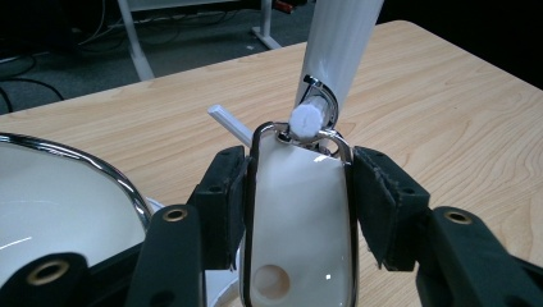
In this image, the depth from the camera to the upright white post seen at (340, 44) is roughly 0.073 meters.
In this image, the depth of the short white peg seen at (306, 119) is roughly 0.084 meters.
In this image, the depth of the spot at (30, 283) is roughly 0.051 meters.
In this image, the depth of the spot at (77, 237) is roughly 0.148 meters.
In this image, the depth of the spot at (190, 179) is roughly 0.241 meters.
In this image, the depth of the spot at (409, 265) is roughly 0.076 meters.
